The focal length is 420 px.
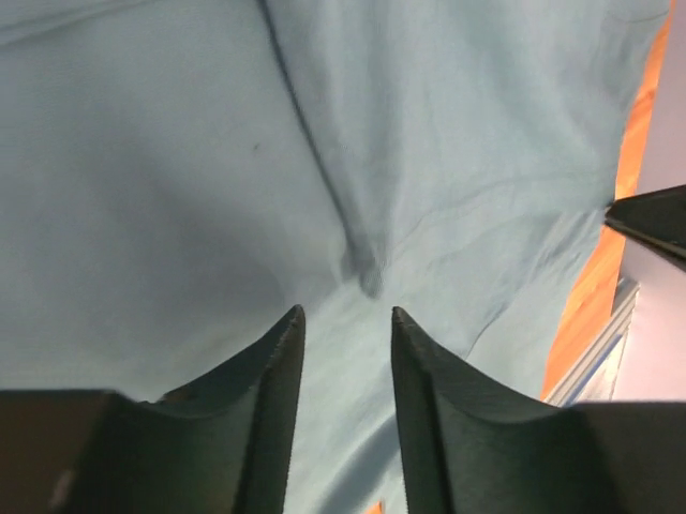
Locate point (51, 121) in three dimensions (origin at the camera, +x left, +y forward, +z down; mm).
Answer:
(63, 88, -29)

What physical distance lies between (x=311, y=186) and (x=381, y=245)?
0.043 m

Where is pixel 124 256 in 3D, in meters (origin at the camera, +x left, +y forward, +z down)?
(0.058, 0.107, -0.001)

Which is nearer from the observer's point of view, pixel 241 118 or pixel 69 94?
pixel 69 94

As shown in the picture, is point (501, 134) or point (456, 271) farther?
point (456, 271)

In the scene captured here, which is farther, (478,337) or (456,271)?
(478,337)

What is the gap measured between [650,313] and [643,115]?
0.995ft

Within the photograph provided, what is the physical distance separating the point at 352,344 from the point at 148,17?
141 millimetres

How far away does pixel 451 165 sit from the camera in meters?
0.182

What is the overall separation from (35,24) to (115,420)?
8.6cm

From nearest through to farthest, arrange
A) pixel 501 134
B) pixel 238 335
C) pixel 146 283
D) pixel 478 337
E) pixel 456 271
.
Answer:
1. pixel 146 283
2. pixel 238 335
3. pixel 501 134
4. pixel 456 271
5. pixel 478 337

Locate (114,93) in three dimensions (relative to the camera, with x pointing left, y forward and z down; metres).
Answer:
(0.053, 0.093, -0.038)

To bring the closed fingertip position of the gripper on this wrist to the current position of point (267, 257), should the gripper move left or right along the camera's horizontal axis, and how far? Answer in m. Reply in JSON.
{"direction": "left", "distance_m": 0.025}

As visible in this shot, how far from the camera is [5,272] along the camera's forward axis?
9.3 centimetres

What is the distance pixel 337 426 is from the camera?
204 mm

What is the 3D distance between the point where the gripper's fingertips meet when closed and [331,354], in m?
0.039

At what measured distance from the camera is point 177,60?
99 millimetres

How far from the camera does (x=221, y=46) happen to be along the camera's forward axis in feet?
0.341

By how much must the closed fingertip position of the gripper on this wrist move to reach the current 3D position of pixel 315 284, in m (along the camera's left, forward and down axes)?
(0.011, 0.002, -0.012)

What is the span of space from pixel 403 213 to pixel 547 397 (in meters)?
0.347

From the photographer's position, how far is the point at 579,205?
0.954 feet

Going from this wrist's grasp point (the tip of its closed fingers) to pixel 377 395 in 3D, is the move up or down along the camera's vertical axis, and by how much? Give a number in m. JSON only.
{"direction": "down", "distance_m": 0.050}

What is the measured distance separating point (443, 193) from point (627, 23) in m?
0.171

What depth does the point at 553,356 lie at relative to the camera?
0.384 metres

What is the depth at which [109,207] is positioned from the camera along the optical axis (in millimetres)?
101

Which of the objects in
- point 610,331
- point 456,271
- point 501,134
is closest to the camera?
point 501,134

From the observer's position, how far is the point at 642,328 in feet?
1.741
